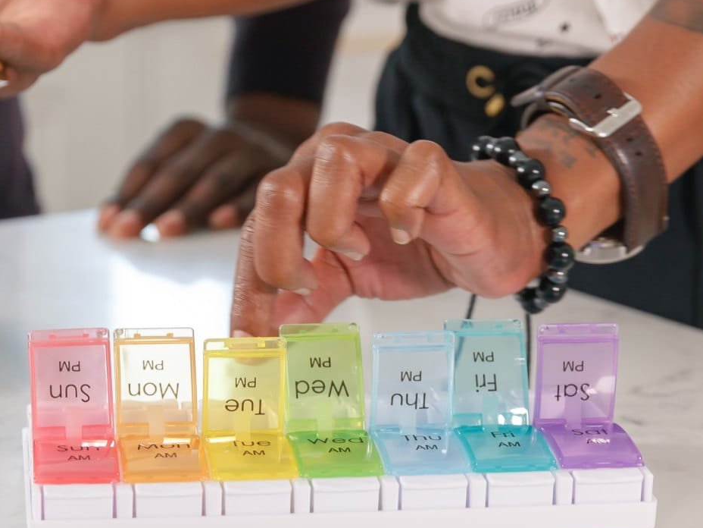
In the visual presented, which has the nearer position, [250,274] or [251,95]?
[250,274]

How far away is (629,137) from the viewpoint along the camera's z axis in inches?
33.7

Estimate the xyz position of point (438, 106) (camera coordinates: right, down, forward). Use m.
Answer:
(0.07, -0.12, 1.24)

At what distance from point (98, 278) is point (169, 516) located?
453 millimetres

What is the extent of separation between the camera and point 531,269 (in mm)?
839

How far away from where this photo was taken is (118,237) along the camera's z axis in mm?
1218

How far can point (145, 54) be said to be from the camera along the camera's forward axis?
2839 millimetres

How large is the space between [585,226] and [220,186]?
477 millimetres

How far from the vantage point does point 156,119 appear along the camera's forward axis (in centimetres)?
288

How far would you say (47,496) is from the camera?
67 centimetres

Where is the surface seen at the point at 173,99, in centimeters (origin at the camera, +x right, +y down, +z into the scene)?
(-33, -31, 289)

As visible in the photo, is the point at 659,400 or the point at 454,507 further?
the point at 659,400

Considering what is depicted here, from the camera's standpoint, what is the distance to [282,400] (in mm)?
729

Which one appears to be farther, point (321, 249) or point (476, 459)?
point (321, 249)

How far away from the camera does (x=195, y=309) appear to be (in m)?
1.03

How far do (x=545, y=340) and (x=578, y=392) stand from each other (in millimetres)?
33

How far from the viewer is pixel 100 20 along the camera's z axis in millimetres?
1121

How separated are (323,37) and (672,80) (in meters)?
0.83

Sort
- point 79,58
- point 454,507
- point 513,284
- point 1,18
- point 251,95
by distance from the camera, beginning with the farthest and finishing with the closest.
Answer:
point 79,58 > point 251,95 > point 1,18 > point 513,284 > point 454,507

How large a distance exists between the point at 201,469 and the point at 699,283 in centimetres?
58

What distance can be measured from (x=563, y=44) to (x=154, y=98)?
1.82m

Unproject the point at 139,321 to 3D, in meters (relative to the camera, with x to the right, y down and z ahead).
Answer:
(-0.14, 0.04, 1.01)

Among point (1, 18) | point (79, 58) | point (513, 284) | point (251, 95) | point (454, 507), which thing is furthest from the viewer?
point (79, 58)
